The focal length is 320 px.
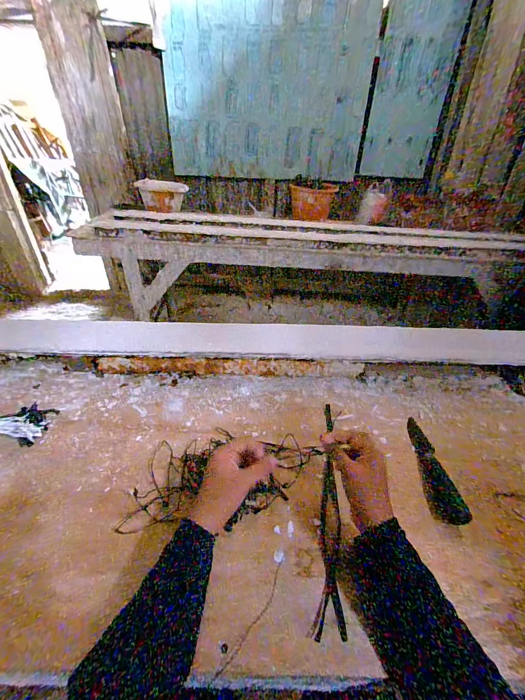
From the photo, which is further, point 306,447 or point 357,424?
point 357,424

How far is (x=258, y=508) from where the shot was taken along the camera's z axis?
0.445m

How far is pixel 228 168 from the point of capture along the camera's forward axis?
2.213m

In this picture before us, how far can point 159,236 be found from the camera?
1452 mm

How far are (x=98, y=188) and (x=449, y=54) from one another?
2.320 meters

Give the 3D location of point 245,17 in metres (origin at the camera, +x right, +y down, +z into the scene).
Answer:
(-0.095, -1.833, 1.757)

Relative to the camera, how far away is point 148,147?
7.099ft

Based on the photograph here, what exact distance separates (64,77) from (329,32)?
1.528 meters

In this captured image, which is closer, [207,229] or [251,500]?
[251,500]

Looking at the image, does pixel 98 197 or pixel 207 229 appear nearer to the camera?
pixel 207 229

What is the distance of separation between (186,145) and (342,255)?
4.939ft

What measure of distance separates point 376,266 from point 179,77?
1.731 m

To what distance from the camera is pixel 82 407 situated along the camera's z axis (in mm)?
583

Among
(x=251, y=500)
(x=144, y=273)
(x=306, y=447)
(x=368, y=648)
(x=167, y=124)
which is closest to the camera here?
(x=368, y=648)

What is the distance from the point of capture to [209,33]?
1.816m

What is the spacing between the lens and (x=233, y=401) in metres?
0.619

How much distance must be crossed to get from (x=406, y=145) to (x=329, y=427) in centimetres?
234.3

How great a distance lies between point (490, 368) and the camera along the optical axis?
680mm

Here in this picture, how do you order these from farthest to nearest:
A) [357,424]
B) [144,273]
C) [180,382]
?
[144,273] → [180,382] → [357,424]

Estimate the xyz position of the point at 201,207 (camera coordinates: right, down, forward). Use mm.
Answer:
(-438, -1012, 2255)

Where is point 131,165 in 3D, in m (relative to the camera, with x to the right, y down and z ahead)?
(-0.832, -1.171, 2.007)

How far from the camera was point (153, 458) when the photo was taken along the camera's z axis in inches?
19.79

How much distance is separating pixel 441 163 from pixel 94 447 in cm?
260.8
